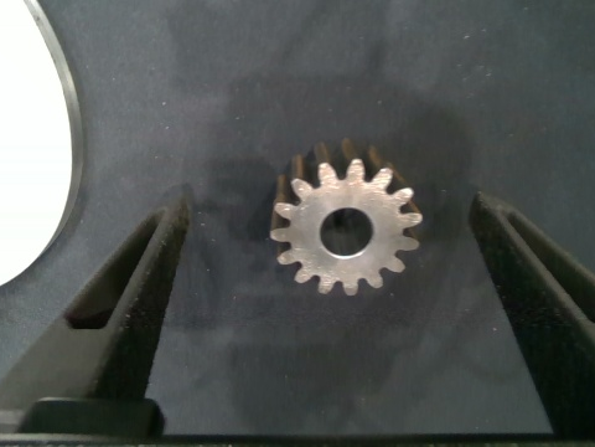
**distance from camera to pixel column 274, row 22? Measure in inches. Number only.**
4.5

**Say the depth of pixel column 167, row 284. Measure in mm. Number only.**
108

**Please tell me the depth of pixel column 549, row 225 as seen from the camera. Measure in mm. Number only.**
140

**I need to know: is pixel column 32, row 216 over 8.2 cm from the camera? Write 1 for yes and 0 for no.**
1

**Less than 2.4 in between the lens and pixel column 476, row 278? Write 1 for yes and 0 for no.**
0

